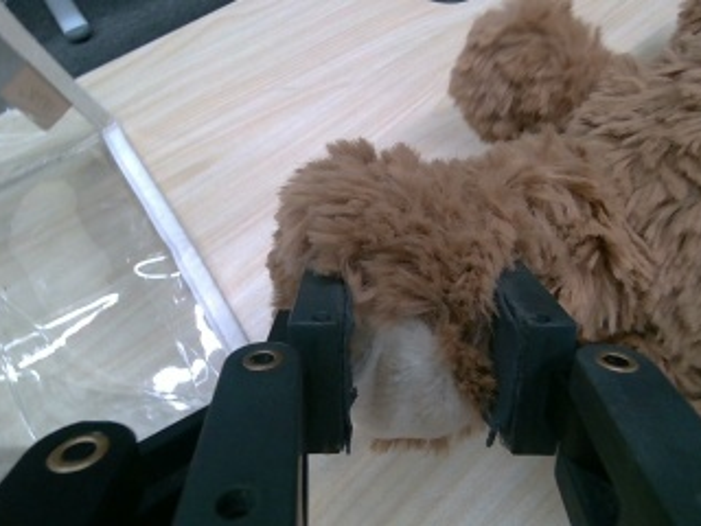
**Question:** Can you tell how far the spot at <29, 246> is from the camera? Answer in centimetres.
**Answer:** approx. 23.4 centimetres

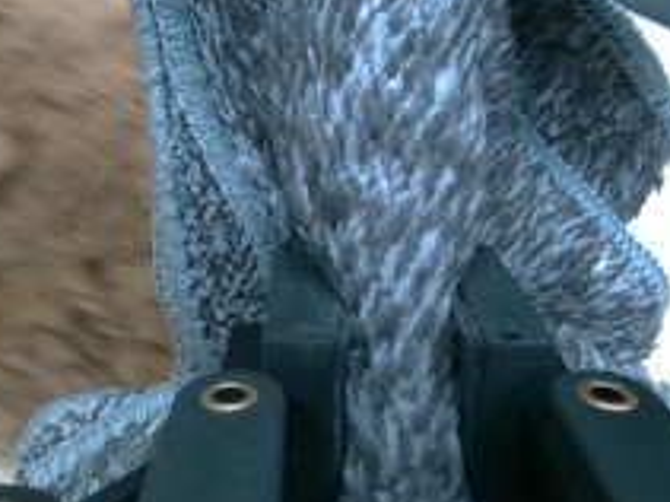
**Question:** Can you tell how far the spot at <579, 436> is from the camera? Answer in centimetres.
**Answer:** approx. 6.4 centimetres

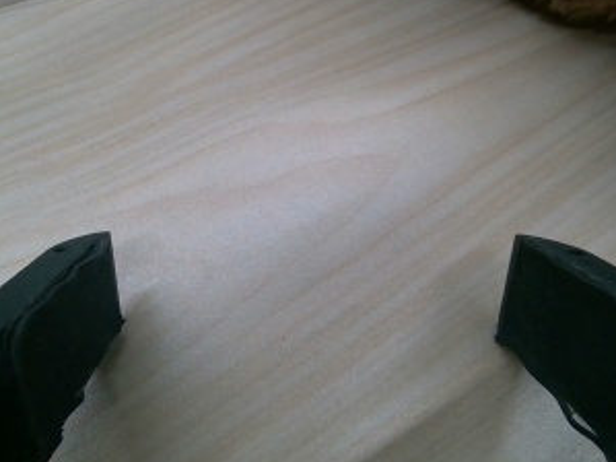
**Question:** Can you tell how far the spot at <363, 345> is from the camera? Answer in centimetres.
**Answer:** approx. 9.9 centimetres

